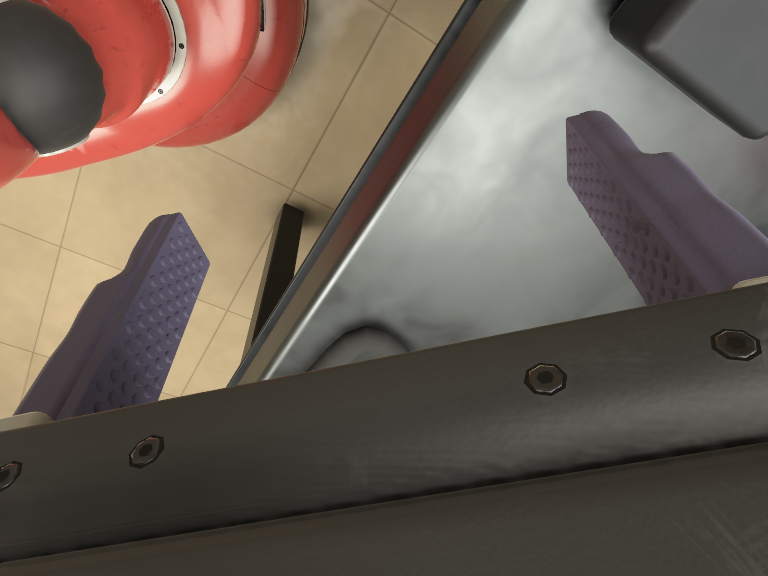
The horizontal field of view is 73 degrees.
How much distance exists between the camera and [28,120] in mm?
386

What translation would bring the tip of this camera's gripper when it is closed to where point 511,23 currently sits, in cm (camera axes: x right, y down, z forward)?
(6.8, -10.8, 11.3)

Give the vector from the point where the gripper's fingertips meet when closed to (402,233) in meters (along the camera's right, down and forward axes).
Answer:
(0.016, -0.009, 0.190)

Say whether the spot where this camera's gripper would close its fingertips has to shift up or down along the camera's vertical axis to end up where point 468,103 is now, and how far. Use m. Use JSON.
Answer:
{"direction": "up", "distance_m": 0.076}

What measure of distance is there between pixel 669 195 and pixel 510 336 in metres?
0.06

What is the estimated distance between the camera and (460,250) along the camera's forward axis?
13.81 inches

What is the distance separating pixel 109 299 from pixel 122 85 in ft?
1.47

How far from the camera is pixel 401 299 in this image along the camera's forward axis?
1.236ft

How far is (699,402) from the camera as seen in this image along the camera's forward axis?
5.3cm

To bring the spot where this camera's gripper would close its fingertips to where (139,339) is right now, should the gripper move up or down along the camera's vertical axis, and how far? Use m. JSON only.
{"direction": "down", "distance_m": 0.038}

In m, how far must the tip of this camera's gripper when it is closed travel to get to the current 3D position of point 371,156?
0.23

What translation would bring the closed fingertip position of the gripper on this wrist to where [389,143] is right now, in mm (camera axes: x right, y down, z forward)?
(7, -75, 214)

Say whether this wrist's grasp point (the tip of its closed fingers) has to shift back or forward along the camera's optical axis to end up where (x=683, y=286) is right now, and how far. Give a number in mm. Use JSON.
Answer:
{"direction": "back", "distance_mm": 64}

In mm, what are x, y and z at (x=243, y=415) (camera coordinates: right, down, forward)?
(-18, 16, 67)

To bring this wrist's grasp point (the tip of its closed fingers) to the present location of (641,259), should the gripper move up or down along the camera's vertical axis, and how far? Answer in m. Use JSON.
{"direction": "down", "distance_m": 0.021}

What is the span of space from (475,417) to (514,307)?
339mm

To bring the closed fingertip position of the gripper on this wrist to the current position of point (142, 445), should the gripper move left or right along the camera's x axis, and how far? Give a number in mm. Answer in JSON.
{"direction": "left", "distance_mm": 28}

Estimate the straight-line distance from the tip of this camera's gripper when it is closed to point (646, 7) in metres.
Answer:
0.18

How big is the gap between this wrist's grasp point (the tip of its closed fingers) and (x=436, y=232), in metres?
0.20

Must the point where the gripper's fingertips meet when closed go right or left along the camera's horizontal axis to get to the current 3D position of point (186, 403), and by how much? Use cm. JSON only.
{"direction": "left", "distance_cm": 2.4}
